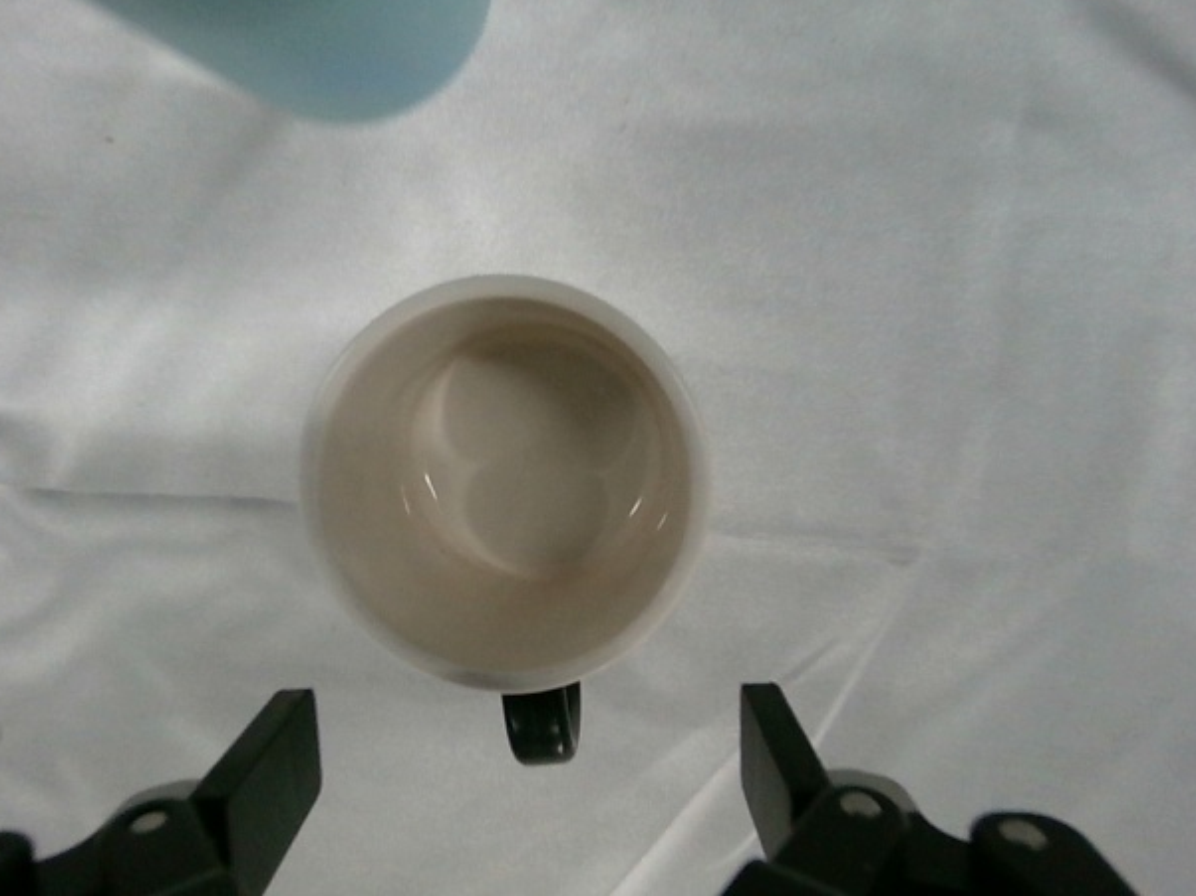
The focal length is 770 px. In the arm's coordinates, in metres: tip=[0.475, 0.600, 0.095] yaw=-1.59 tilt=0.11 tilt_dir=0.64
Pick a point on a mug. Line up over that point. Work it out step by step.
Mug: pixel (503, 477)
Spot straight below the gripper: (563, 607)
Gap right in the image ≈ -0.018 m
Gap up in the image ≈ 0.041 m
Image right, in the arm's axes = (cos(yaw), sin(yaw)) = (cos(-1.59), sin(-1.59)) = (-0.019, -1.000)
Image up, in the arm's axes = (-sin(yaw), cos(yaw)) = (1.000, -0.019)
Move = gap right * image right + gap up * image up = -0.018 * (-0.019, -1.000) + 0.041 * (1.000, -0.019) = (0.041, 0.017) m
Goal = tip + move = (0.475, 0.600) + (0.041, 0.017) = (0.516, 0.617) m
Distance to move = sqrt(0.041^2 + 0.017^2) = 0.044 m
Lined up to begin with (within 0.02 m)? 0.044 >= 0.02, so no
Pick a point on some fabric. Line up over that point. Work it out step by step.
Fabric: pixel (936, 241)
Spot straight below the gripper: (563, 607)
Gap right in the image ≈ 0.122 m
Gap up in the image ≈ 0.114 m
Image right, in the arm's axes = (cos(yaw), sin(yaw)) = (cos(-1.59), sin(-1.59)) = (-0.019, -1.000)
Image up, in the arm's axes = (-sin(yaw), cos(yaw)) = (1.000, -0.019)
Move = gap right * image right + gap up * image up = 0.122 * (-0.019, -1.000) + 0.114 * (1.000, -0.019) = (0.112, -0.124) m
Goal = tip + move = (0.475, 0.600) + (0.112, -0.124) = (0.587, 0.476) m
Distance to move = sqrt(0.112^2 + (-0.124)^2) = 0.167 m
Lined up to begin with (within 0.02 m)? 0.167 >= 0.02, so no
